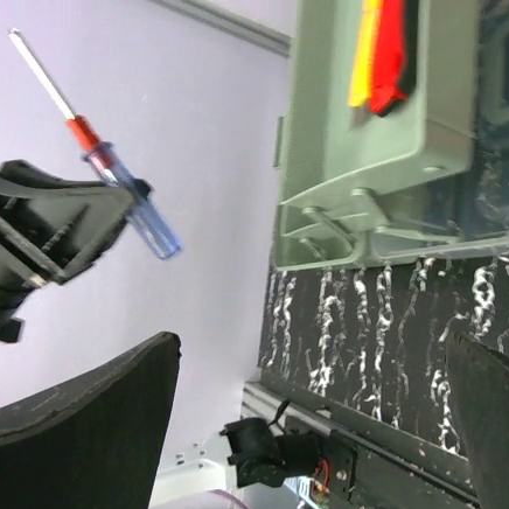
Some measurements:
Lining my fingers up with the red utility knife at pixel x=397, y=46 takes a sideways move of 2.2 in to the right.
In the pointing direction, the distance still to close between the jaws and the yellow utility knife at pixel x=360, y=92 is 10.4 in.
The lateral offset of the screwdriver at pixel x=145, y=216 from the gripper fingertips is 5.0 in to the left.
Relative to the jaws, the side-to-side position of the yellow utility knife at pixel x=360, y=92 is 1.4 in to the right.
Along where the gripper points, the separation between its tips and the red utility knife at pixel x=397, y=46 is 9.6 in.
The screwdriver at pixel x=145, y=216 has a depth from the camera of 13.3 in.
